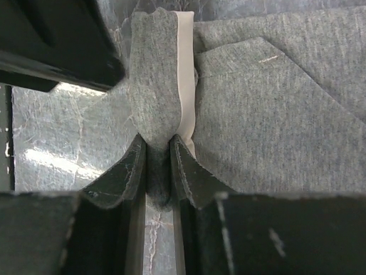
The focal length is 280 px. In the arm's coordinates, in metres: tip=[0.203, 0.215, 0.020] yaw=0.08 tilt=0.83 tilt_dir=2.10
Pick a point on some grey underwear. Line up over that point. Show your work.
Grey underwear: at (271, 113)
Going straight down, the gripper lands at: (167, 140)
Offset right in the picture: about 0.055 m
Offset up in the picture: about 0.020 m
Picture right, in the arm's axes = (cos(yaw), sin(yaw)) = (cos(0.08), sin(0.08)) = (0.997, 0.080)
Picture up, in the arm's axes = (-sin(yaw), cos(yaw)) = (-0.080, 0.997)
Move = offset right * picture right + offset up * picture up = 0.055 * (0.997, 0.080) + 0.020 * (-0.080, 0.997) = (0.053, 0.024) m
Target = tip + move = (0.203, 0.215) + (0.053, 0.024) = (0.256, 0.239) m
Length of the move = sqrt(0.053^2 + 0.024^2) = 0.058 m
Lined up already (within 0.02 m)? 0.058 >= 0.02, so no
